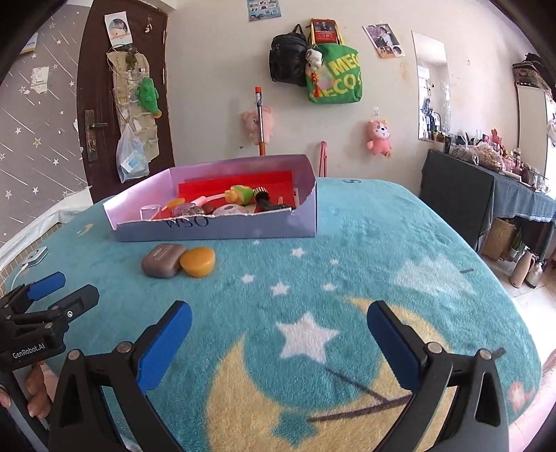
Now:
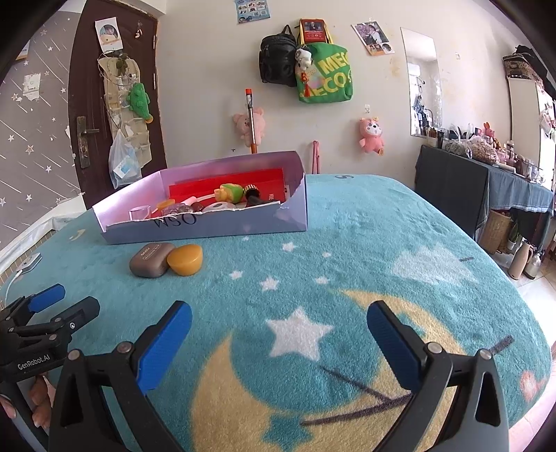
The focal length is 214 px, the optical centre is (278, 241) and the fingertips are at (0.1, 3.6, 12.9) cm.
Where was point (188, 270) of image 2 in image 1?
[201, 273]
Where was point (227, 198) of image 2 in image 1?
[237, 200]
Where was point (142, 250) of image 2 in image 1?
[155, 250]
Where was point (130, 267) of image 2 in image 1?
[142, 267]
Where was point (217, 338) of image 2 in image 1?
[230, 340]
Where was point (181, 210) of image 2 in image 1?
[193, 212]
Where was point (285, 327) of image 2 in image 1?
[294, 331]
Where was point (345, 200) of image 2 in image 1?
[353, 207]
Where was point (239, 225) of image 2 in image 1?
[251, 230]
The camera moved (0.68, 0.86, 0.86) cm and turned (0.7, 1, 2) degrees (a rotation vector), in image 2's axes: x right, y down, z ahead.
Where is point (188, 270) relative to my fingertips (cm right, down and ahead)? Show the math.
In image 1: (201, 273)
Lens distortion: too large to triangulate
Depth by eye ≈ 18.3 cm
Right of the camera ≈ -8.3 cm
Down from the camera ≈ 2.7 cm
From the fingertips = (right, down, depth) - fingertips = (-8.3, 2.7, 18.3) - (0.1, 3.6, 12.9) = (-8.4, -0.9, 5.4) cm
Is that point where the fingertips would close? no
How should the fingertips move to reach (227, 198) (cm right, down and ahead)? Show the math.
In image 1: (237, 200)
Lens distortion: small
Corrected for the turn = (237, 200) rotated by (-0.7, -1, -2) degrees = (232, 204)
Shift in y = 204 - 198 = 6 px, too small to triangulate
Depth by eye ≈ 32.4 cm
Right of the camera ≈ -8.1 cm
Down from the camera ≈ -6.7 cm
From the fingertips = (right, down, depth) - fingertips = (-8.1, -6.7, 32.4) - (0.1, 3.6, 12.9) = (-8.2, -10.3, 19.5) cm
Is that point where the fingertips would close? no
